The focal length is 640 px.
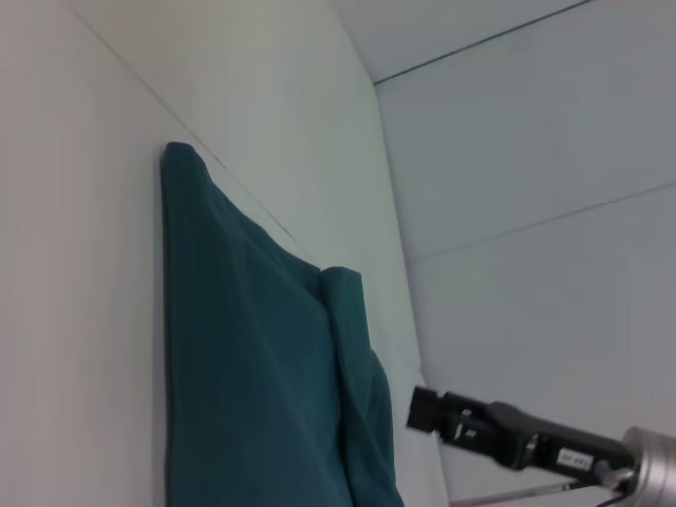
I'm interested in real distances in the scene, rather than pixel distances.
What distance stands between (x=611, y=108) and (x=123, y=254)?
0.891m

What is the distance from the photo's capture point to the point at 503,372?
2.998 feet

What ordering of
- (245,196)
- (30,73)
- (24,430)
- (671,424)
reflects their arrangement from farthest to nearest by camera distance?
(671,424) → (245,196) → (30,73) → (24,430)

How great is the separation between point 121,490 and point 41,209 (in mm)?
134

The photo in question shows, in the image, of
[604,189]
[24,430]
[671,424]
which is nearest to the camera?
[24,430]

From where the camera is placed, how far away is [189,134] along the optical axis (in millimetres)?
459

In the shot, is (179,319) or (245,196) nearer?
(179,319)

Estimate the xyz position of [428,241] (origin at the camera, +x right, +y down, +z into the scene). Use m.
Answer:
(0.159, -0.027, 1.054)

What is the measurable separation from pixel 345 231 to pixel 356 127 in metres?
0.275

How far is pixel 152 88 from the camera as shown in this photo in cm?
42.9

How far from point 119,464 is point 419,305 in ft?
2.473

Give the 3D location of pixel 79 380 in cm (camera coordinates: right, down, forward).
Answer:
(-11.2, 5.5, 29.0)

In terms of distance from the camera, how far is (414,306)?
101.8cm

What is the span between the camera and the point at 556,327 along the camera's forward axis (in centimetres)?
90.7

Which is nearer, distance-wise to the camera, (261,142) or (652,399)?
(261,142)

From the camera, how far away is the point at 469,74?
1144mm

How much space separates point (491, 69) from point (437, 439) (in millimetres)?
639

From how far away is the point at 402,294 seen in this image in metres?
0.972

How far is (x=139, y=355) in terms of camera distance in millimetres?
334

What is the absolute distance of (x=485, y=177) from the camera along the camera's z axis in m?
1.051

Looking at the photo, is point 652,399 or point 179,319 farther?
point 652,399

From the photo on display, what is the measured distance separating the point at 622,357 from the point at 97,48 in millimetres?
750

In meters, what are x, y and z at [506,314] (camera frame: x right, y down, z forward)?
(0.256, 0.083, 0.946)
